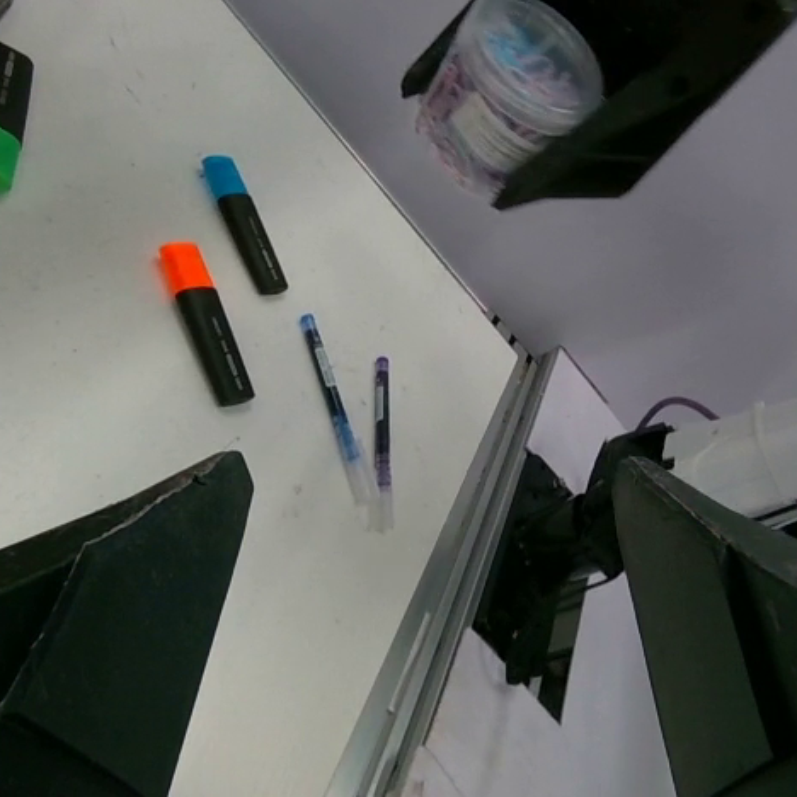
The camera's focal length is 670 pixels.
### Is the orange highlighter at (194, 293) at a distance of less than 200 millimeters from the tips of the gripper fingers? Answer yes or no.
No

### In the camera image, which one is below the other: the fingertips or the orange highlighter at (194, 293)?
The fingertips

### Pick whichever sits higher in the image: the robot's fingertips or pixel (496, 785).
The robot's fingertips

